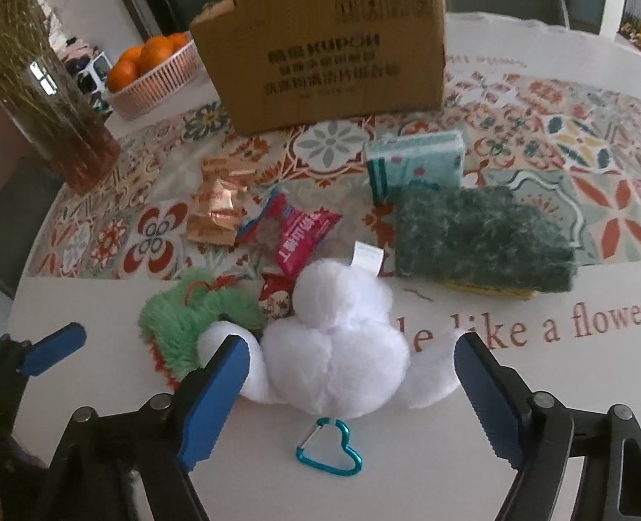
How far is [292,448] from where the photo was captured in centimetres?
17.4

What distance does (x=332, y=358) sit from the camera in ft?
0.470

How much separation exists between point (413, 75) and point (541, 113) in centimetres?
16.4

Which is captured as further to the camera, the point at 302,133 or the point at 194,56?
the point at 194,56

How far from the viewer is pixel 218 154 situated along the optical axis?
0.337 meters

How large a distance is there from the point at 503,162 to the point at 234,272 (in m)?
0.258

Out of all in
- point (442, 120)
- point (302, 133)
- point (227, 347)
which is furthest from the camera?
point (302, 133)

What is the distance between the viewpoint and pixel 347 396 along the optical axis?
5.54 inches

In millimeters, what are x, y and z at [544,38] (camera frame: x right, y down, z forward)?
(413, -425, 349)

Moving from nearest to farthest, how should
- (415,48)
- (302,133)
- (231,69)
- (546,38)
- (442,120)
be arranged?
(415,48), (231,69), (442,120), (302,133), (546,38)

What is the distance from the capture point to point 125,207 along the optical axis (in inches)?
13.60

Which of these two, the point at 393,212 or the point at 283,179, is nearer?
the point at 393,212

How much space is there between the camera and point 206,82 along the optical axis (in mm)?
472

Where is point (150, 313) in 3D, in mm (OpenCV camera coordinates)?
(-106, 33, 167)

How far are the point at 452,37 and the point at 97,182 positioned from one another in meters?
0.644

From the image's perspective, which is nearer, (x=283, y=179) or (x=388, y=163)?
(x=388, y=163)

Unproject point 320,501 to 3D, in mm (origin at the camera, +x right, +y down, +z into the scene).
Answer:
(-4, 154, 152)

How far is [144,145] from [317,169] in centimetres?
33.1

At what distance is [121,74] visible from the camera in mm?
407

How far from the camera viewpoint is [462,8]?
1.484ft

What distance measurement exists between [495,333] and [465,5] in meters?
0.700

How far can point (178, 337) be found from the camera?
0.153 meters

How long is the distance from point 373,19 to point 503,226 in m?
0.203
